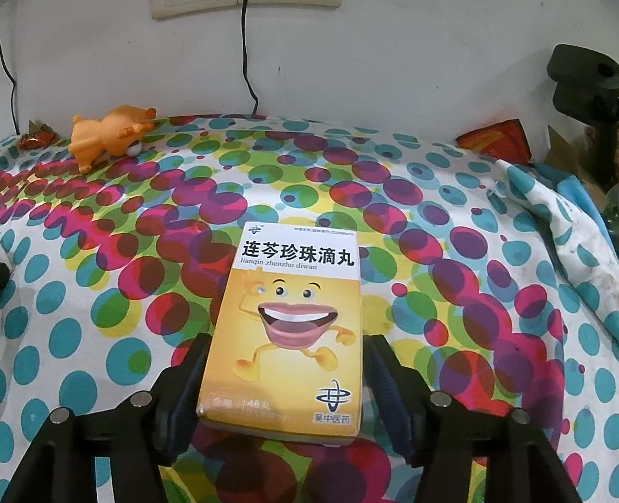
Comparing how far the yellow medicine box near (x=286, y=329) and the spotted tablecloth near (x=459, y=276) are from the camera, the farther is the spotted tablecloth.
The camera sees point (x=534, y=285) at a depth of fourteen centimetres.
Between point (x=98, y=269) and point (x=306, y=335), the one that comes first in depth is point (x=306, y=335).
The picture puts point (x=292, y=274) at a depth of eleven centimetres.
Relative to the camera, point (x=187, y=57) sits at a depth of twenty-two centimetres.
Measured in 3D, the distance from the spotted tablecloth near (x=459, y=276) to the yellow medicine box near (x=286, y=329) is eleven centimetres.
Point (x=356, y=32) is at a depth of twenty centimetres.
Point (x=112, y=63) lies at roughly twenty-one centimetres from the camera.
